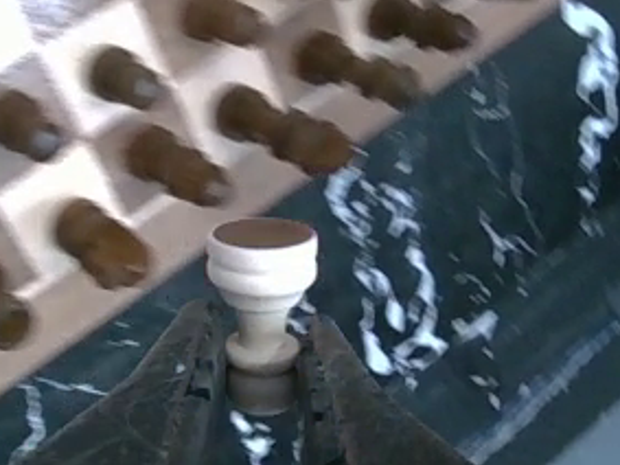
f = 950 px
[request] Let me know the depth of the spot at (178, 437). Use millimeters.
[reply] 89 mm from the camera.
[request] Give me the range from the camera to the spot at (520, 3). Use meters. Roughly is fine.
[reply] Maybe 0.35 m.
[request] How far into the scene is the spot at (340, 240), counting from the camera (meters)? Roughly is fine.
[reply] Around 0.37 m.
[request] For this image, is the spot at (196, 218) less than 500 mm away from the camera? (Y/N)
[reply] Y
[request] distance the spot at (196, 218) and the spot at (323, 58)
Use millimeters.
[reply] Approximately 63 mm.
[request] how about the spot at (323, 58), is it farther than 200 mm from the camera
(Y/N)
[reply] Y
